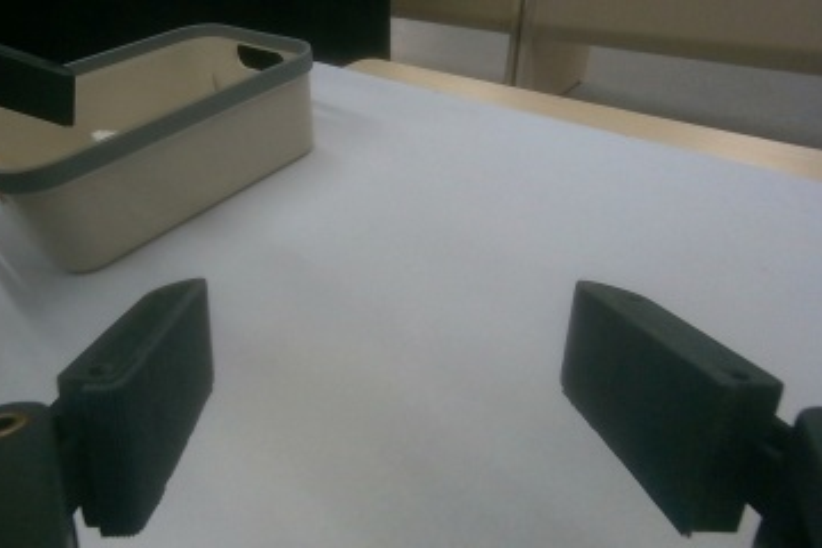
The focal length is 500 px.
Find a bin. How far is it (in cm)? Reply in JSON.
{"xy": [142, 147], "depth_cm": 33.2}
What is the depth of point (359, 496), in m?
0.214
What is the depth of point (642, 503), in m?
0.200
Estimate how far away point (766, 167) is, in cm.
40.4
